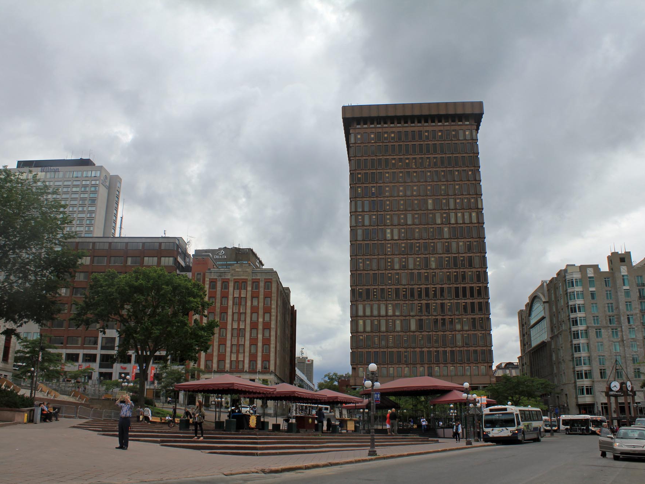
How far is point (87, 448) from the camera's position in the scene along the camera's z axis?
780 inches

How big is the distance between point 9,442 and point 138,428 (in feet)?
30.4

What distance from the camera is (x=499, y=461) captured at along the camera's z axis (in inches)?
864

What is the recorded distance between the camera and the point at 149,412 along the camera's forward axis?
39549mm

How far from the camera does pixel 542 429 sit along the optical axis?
5252cm

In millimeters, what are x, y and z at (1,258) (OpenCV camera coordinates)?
(-20400, 1065, 34788)

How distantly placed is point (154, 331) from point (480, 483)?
34.5m

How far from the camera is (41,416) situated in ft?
115

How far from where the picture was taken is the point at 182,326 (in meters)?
45.6

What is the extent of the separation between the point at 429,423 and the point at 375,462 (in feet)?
88.9

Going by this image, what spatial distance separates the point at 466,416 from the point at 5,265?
33.5 metres

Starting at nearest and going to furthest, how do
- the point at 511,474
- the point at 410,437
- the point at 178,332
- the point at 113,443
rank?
1. the point at 511,474
2. the point at 113,443
3. the point at 410,437
4. the point at 178,332

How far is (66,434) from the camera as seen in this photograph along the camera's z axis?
2603 cm

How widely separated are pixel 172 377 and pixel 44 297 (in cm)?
3449

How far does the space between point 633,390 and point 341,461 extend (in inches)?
2788

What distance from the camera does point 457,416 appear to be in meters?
54.9

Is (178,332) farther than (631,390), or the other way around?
(631,390)

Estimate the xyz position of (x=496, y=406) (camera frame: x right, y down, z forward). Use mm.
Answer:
(13320, 12544, 41570)

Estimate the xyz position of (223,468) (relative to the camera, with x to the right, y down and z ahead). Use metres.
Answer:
(-3.01, 6.90, 16.60)

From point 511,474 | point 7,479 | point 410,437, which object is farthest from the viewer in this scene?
point 410,437

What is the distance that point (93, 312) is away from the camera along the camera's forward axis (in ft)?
151

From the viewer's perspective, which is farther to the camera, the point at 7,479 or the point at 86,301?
the point at 86,301
